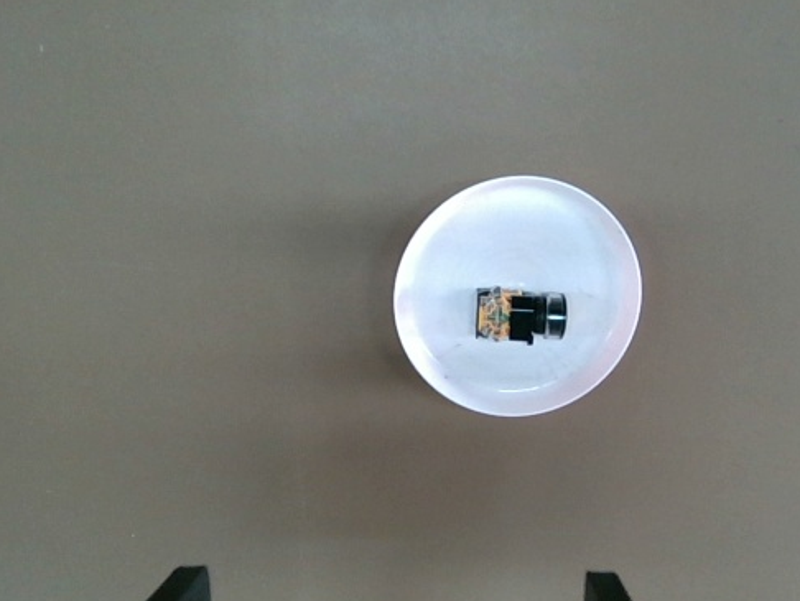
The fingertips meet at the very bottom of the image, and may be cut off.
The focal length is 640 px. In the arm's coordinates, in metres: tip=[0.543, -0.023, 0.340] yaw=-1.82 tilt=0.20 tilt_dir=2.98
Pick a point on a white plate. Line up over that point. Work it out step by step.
White plate: at (519, 232)
Where the gripper would land: (418, 297)
Error right in the picture ≈ 0.075 m
Error up in the picture ≈ 0.047 m
Picture right, in the arm's axes = (cos(yaw), sin(yaw)) = (cos(-1.82), sin(-1.82)) = (-0.247, -0.969)
Picture up, in the arm's axes = (-sin(yaw), cos(yaw)) = (0.969, -0.247)
Move = error right · picture right + error up · picture up = 0.075 · (-0.247, -0.969) + 0.047 · (0.969, -0.247) = (0.027, -0.084) m
Target = tip + move = (0.543, -0.023) + (0.027, -0.084) = (0.570, -0.107) m
Length of the move = √(0.027² + (-0.084)²) = 0.088 m
Lined up to begin with (within 0.02 m)? 0.088 ≥ 0.02, so no
